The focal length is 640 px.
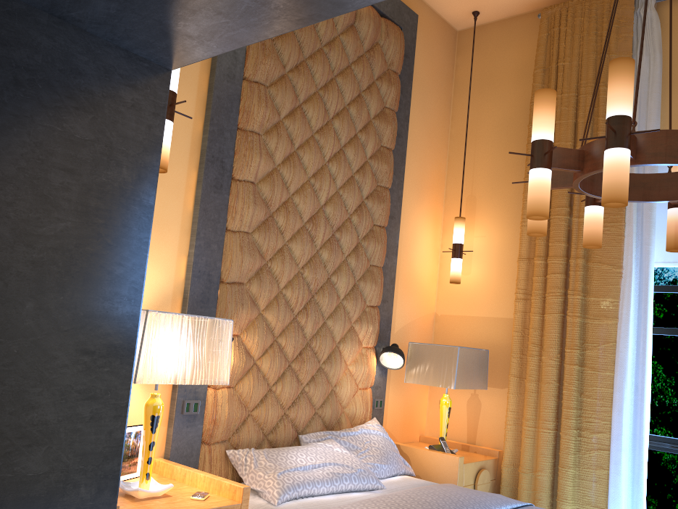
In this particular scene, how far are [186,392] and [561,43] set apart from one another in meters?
3.71

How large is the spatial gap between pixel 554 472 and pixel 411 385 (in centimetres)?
124

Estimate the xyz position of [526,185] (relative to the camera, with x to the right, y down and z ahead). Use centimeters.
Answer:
(141, -51, 488)

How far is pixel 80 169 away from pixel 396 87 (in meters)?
3.49

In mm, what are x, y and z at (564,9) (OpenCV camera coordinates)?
(1704, -1850, 4944)

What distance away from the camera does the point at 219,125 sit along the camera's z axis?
3.56 meters

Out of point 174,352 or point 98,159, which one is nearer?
point 98,159

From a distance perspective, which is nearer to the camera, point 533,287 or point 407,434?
point 533,287

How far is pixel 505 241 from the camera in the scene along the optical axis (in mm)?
5121

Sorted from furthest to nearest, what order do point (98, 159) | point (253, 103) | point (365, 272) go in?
point (365, 272) > point (253, 103) > point (98, 159)

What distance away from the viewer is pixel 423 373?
459cm

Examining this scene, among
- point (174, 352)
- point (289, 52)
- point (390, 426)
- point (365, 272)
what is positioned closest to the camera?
point (174, 352)

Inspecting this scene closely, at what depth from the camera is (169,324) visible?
8.68 feet

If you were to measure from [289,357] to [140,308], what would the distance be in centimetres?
221

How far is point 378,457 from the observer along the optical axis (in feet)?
13.3

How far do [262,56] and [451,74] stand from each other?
7.95ft

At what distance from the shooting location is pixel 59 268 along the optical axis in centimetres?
161

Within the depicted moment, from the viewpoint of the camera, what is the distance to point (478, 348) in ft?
16.8

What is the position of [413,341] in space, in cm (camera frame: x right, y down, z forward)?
(60, 70, 516)

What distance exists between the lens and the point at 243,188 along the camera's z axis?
3.64 meters

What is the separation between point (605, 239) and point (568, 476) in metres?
1.64

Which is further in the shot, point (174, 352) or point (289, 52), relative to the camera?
point (289, 52)

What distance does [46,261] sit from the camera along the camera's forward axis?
158 centimetres
